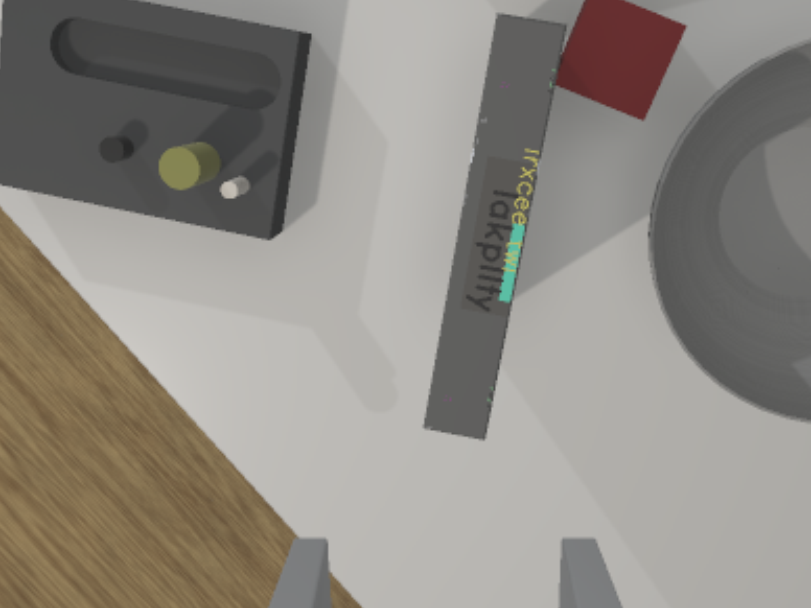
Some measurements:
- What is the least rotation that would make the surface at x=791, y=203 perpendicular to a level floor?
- 90°.
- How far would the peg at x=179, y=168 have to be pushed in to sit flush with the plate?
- 3.1 centimeters.
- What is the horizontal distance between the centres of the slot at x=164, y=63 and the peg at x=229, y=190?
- 6.8 centimeters.
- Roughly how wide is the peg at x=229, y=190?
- 0.8 centimeters.
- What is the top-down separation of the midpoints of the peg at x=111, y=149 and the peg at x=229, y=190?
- 6.3 centimeters.
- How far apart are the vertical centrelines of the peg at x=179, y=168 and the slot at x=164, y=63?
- 5.0 centimeters.
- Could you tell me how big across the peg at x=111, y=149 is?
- 1.2 centimeters.
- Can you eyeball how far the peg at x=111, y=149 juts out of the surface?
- 1.2 centimeters.
